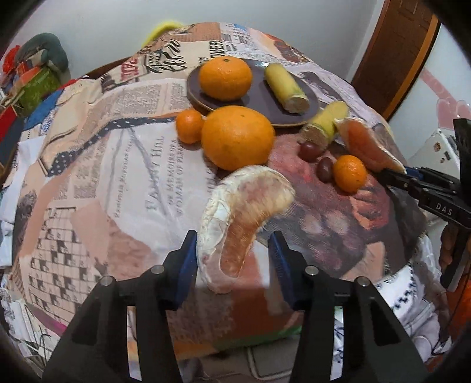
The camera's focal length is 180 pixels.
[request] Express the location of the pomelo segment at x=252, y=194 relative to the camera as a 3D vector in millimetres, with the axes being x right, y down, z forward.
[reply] 11, 3, 117
